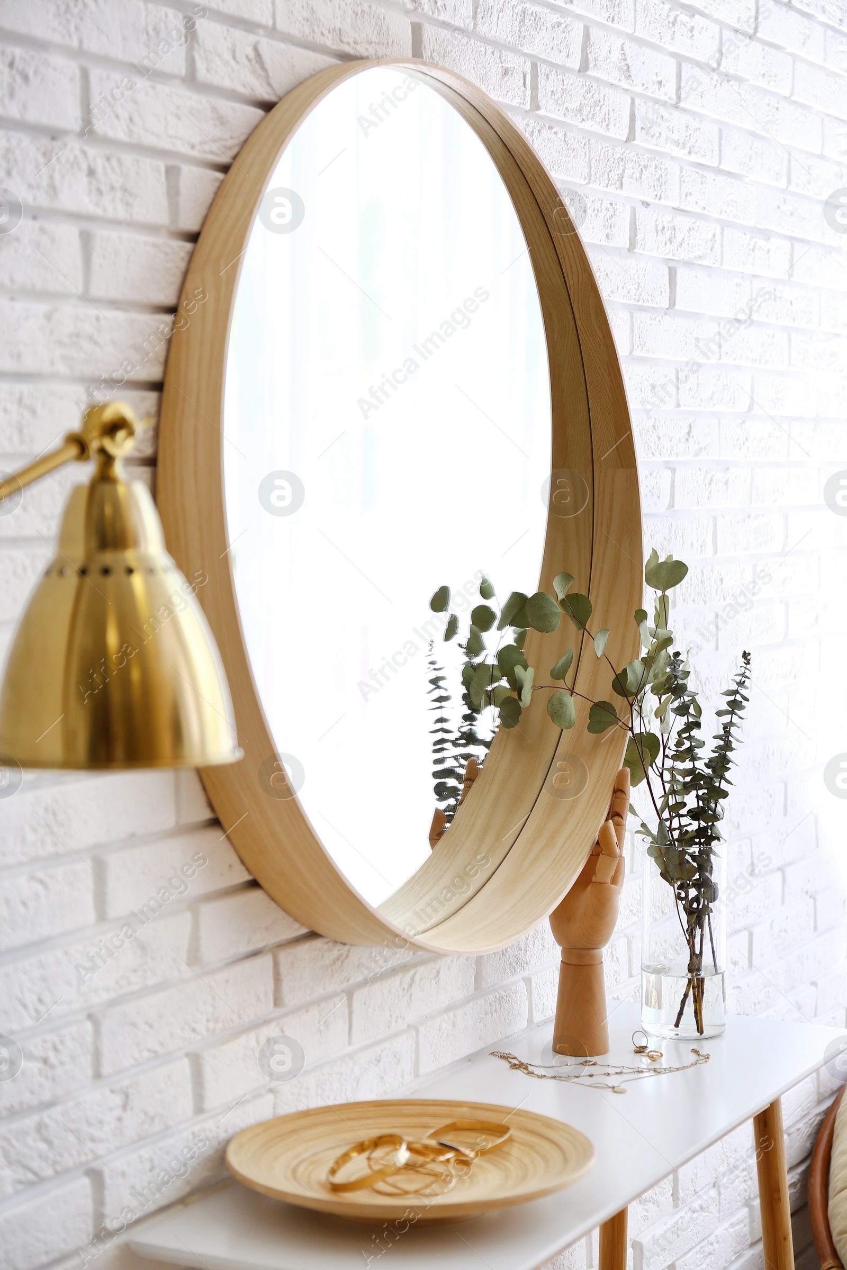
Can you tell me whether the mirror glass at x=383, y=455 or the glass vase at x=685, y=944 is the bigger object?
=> mirror glass
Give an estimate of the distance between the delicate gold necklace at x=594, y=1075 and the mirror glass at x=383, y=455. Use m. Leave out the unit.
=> 0.58
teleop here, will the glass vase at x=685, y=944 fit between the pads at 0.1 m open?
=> Yes
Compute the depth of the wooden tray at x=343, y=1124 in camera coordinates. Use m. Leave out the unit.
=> 1.55
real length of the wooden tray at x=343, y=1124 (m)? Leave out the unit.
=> 0.28
